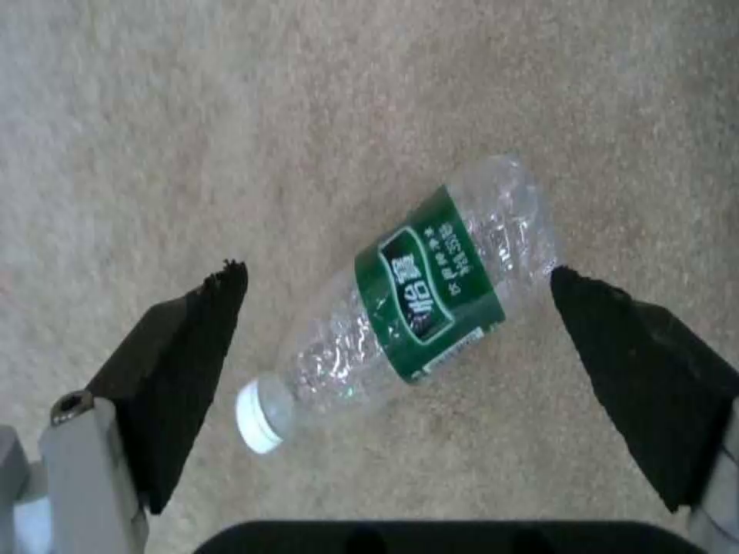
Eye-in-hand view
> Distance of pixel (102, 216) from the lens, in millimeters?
257mm
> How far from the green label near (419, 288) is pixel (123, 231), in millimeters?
212mm
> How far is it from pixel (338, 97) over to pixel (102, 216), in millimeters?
174mm
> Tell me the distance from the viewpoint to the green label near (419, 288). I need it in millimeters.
174mm
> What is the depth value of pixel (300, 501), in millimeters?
257mm
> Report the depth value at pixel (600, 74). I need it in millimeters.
233mm
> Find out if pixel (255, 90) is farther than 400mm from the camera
no
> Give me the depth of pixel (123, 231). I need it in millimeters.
257mm
